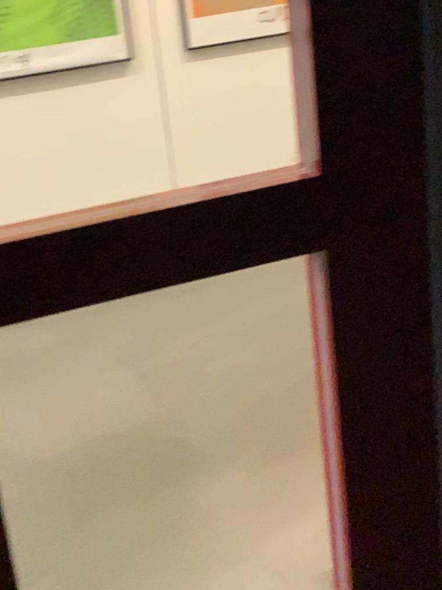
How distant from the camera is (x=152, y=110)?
146 inches

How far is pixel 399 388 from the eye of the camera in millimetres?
1169

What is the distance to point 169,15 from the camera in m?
3.60

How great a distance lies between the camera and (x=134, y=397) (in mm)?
2867

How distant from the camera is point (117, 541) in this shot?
2.26 metres

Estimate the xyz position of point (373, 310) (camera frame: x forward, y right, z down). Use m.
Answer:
(1.11, 0.18, 0.02)

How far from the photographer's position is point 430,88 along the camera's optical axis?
101 centimetres

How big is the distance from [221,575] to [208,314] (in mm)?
1372

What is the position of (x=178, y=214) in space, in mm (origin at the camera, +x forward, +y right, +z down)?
(993, -46, -86)

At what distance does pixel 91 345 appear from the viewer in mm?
3200

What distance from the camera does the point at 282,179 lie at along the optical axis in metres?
1.02

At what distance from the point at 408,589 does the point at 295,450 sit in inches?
52.2

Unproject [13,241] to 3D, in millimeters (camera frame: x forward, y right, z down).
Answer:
(956, -217, -56)

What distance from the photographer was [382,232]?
108 cm
